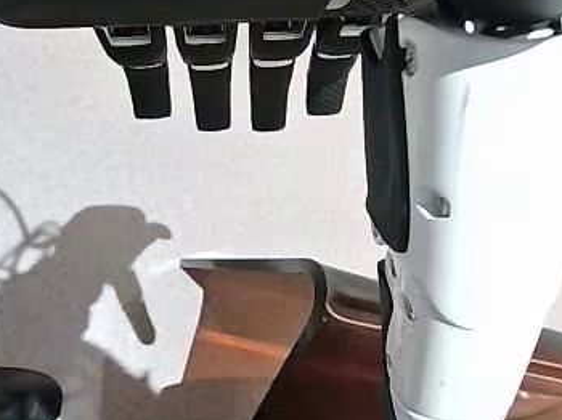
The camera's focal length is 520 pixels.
For this image, determine the depth of the point at [174, 393]. I need it in centimetres. Just the number.
Answer: 57.6
depth from camera for the point at [313, 324]
I need it in centimetres. Just the number.
Answer: 29.2
Tell me the distance from the viewpoint to the point at [309, 303]. I need it in centimetres. Just the number.
Answer: 29.3
Give me the range from the camera to the point at [10, 72]. I need it in centimetres. Just the number.
Answer: 55.2
So how far away from us is the point at [360, 236] in this picture in centimetres? Just the number.
Answer: 73.7
So how far away from us is the point at [187, 191] in this picture in centimetres? Just the number.
Answer: 62.8
Length of the straight line joining the point at [10, 72] and the point at [174, 393] in centimetres? Just the number.
Answer: 41.0
